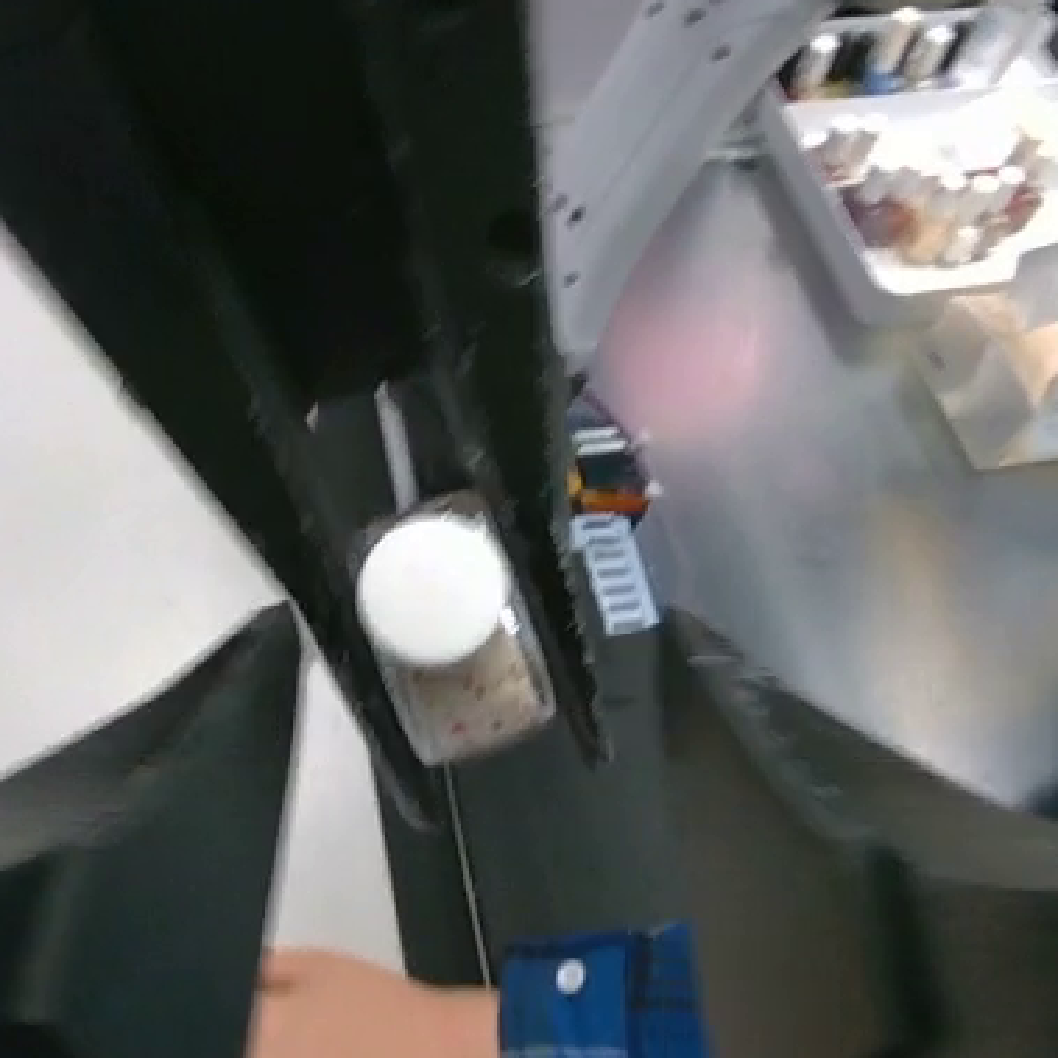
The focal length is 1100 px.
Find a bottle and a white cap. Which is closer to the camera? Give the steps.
Bottle: at (1003, 26), depth ≈ 79.4 cm
White cap: at (434, 587), depth ≈ 12.2 cm
Compare the depths: 12.2 < 79.4
Closer: white cap
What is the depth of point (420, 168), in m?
0.133
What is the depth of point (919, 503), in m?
0.667
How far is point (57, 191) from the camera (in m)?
0.125
